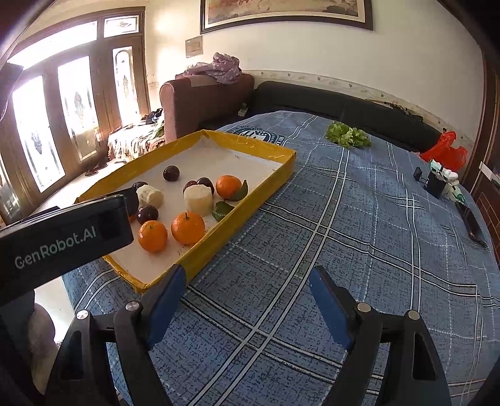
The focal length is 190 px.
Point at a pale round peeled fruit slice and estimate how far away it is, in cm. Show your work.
Pixel: (197, 196)
Endpoints: (185, 203), (212, 198)
Apparent size = sqrt((212 - 185)^2 + (203 - 198)^2) = 27 px
Actual size: about 3.4 cm
Distance = focal length * actual size / apparent size = 190 * 3.4 / 27 = 23.9 cm
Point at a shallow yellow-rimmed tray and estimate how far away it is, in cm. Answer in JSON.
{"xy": [211, 154], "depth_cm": 37.9}
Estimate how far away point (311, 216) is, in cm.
25.3
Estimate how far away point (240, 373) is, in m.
0.111
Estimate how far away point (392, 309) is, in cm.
14.3
